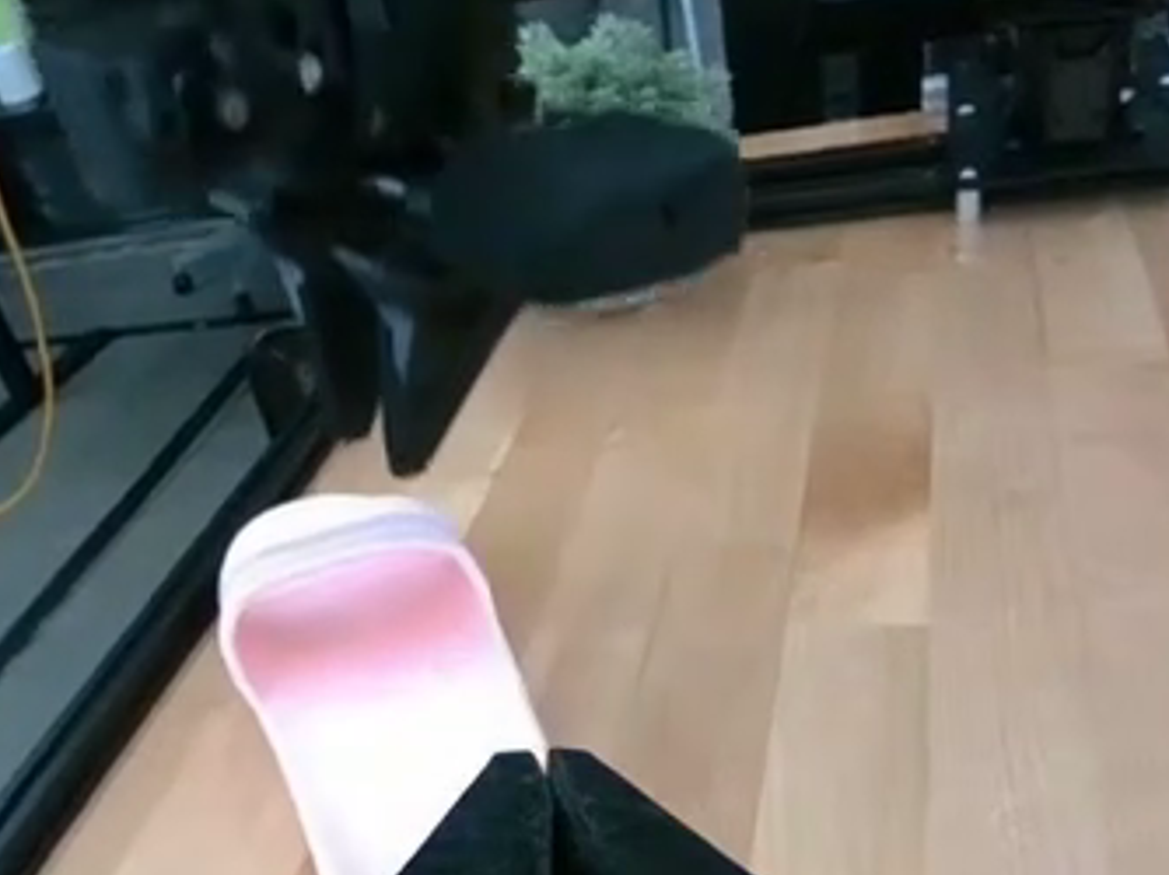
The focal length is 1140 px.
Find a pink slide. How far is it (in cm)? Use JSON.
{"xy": [365, 645], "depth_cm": 42.4}
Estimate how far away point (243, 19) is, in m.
0.24
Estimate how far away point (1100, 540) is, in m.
0.40
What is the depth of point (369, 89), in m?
0.27
